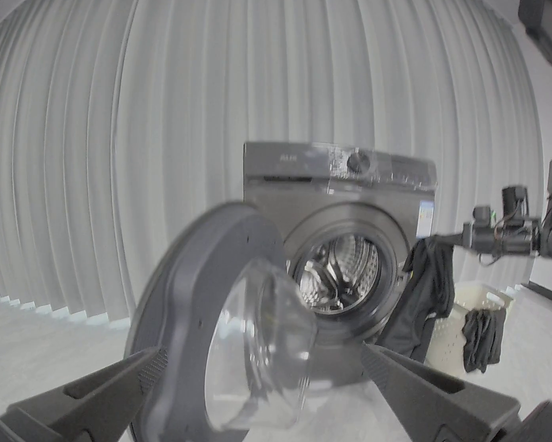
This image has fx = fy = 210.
- viewer distance to the point at [227, 115]: 928 mm
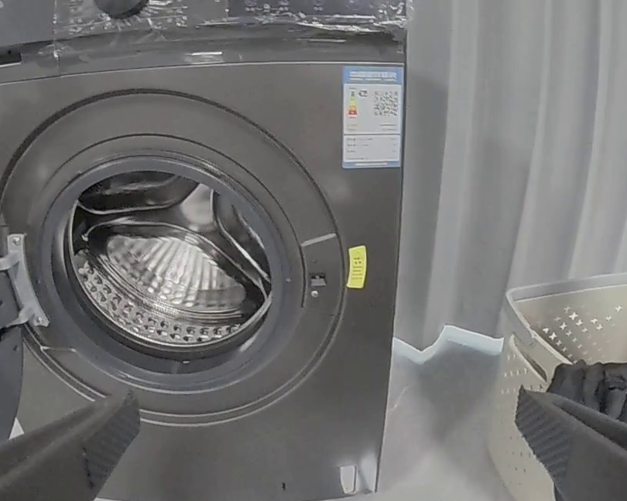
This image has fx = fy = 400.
- viewer distance to the point at [151, 47]: 363 mm
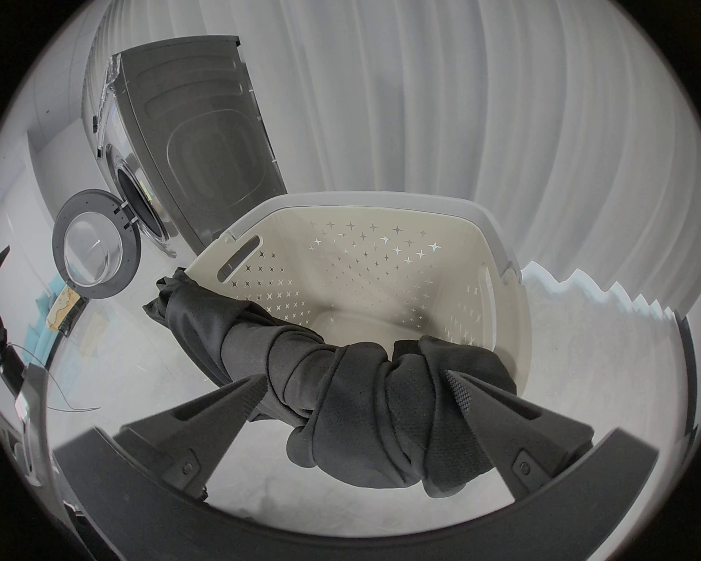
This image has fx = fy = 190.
- viewer distance to the point at [210, 216]: 420 mm
